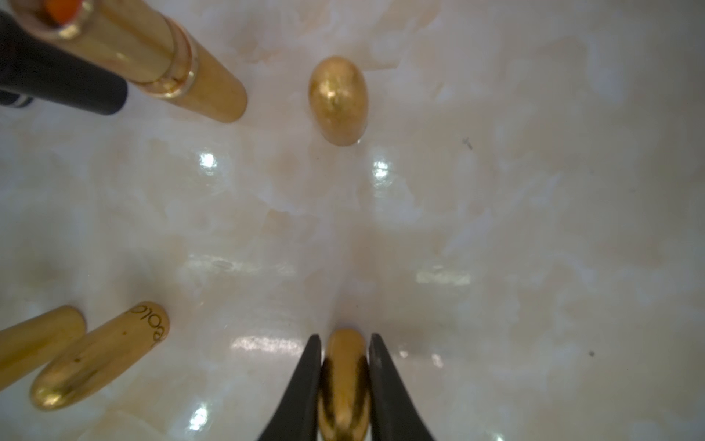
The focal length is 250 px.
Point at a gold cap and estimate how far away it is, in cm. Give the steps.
Location: (344, 381)
Edges: (322, 384), (369, 384)
Apparent size = 369 − 322 = 47 px
Actual size ≈ 1.5 cm
Depth = focal length × actual size ÷ apparent size = 250 × 1.5 ÷ 47 = 8.0 cm
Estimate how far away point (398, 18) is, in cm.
9.4
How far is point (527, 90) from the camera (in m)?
0.094
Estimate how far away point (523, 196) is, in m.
0.098
